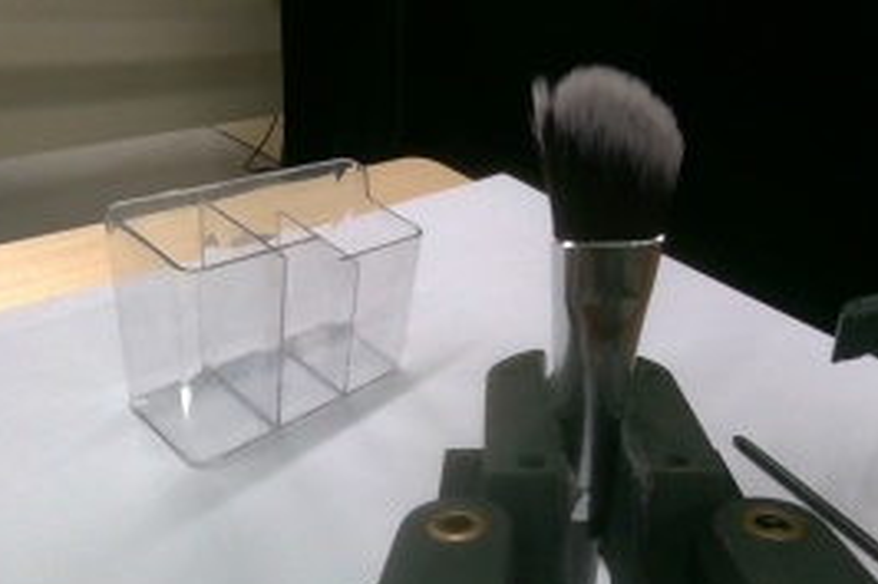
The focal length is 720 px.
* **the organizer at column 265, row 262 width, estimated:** 13.0 cm.
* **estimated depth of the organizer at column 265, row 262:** 27.8 cm.
